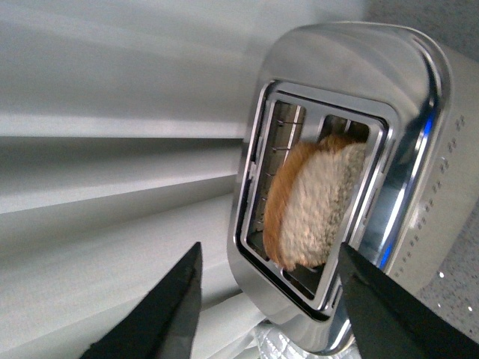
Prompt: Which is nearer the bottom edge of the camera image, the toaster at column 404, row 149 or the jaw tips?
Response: The jaw tips

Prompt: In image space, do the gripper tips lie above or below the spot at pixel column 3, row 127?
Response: Below

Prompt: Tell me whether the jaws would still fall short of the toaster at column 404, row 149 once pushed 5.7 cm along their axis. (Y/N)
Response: Y

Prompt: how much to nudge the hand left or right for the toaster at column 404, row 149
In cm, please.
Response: Right: 8.5 cm

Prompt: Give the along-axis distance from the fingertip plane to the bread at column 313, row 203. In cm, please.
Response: 9.3 cm

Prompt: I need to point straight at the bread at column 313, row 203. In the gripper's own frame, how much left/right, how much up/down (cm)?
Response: Right: 4.2 cm, then down: 4.3 cm

